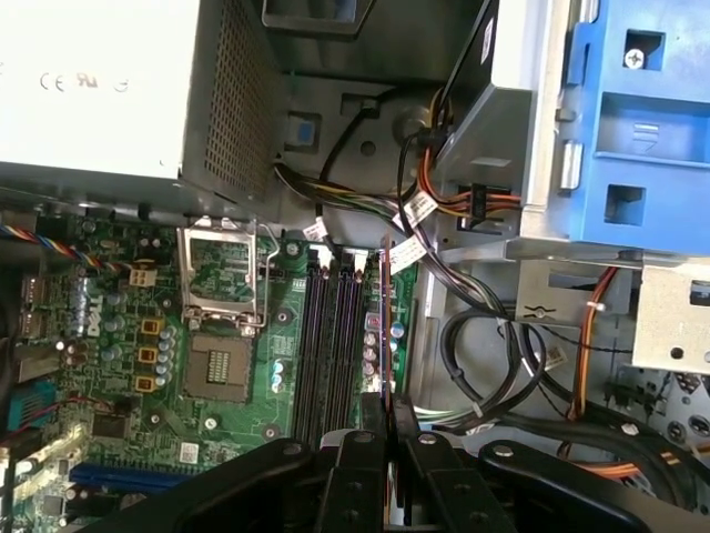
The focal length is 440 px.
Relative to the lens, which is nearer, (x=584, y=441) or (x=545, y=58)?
(x=545, y=58)

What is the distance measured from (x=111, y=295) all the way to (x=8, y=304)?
2.16 inches

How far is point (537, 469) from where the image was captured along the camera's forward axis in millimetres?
97

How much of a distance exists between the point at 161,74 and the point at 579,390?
236 millimetres

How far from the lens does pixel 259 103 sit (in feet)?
0.71

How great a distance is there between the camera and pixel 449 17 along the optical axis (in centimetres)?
18.1

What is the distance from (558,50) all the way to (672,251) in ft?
0.22

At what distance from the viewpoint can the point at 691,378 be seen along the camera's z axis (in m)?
0.24

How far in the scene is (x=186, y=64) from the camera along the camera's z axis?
13.5 cm

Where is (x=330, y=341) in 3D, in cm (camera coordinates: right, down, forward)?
(-1.6, 4.4, 27.3)

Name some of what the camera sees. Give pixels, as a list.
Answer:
- ram (386,327)

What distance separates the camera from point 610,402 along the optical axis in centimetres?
29.0

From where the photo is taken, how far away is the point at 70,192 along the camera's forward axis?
223 mm

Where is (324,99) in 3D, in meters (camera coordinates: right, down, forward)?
(-0.020, -0.113, 0.287)

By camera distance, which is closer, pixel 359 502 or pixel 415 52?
pixel 359 502

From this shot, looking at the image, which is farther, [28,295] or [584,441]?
[28,295]

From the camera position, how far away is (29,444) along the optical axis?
0.898ft

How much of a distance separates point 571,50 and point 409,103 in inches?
6.50
